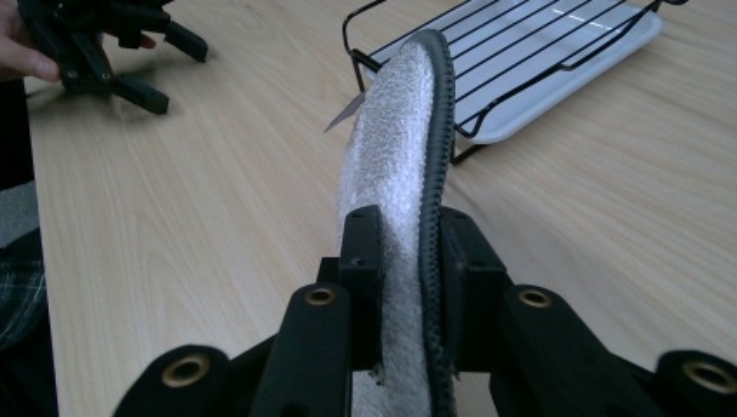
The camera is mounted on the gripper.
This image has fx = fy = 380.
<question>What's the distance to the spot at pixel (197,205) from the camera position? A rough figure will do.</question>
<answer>27 centimeters.</answer>
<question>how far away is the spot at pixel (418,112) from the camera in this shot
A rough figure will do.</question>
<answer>10 centimeters.</answer>
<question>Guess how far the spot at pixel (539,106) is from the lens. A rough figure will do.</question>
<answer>24 centimeters.</answer>
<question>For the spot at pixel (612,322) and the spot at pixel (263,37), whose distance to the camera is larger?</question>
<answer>The spot at pixel (263,37).</answer>
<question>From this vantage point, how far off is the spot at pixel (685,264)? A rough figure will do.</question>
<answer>19 centimeters.</answer>
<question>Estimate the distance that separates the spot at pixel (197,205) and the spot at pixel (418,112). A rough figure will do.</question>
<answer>22 centimeters.</answer>
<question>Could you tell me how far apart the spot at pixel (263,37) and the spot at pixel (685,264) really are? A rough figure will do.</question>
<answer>41 centimeters.</answer>
